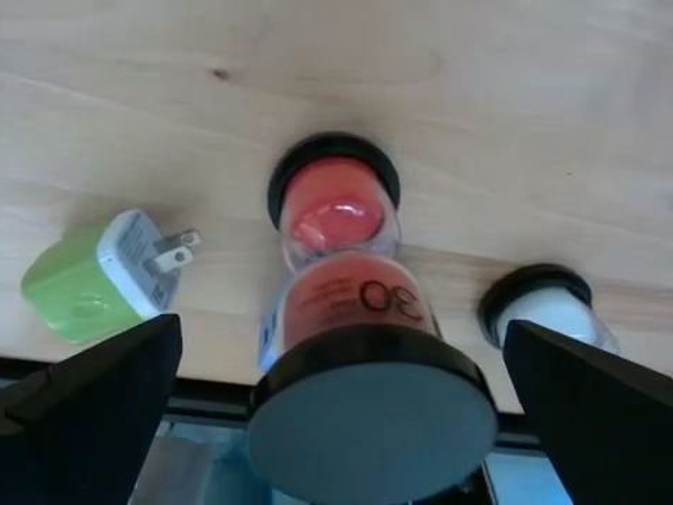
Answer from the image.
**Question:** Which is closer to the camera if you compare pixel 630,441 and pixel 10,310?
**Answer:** Pixel 630,441.

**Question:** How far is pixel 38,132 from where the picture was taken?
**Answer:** About 141 mm.

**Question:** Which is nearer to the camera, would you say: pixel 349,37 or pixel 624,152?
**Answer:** Pixel 349,37.

